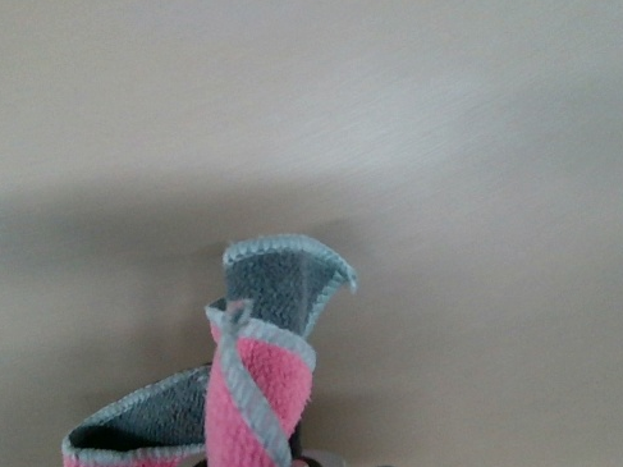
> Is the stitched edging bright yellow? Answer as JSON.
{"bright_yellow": false, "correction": "the stitched edging is pale bluish grey"}
> is the cloth at x=256, y=417 closer than 0.05m to the camera
No.
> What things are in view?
A pink and grey cloth over a plain, pale surface, with a bit of something dark and shiny at the bottom edge.
> Quick one: depth of the surface at x=134, y=431 in m?
0.15
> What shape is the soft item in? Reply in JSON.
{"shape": "folded and bunched up, with curling edges"}
> Using depth, how far is the cloth at x=256, y=417 from the surface at x=394, y=378 in m?
0.09
